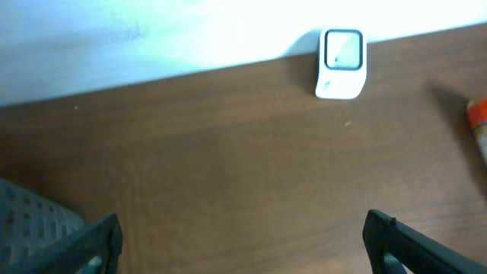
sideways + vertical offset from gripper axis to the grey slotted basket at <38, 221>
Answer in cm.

24.7 to the left and 14.8 down

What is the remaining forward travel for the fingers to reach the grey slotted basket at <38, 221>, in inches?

5.8

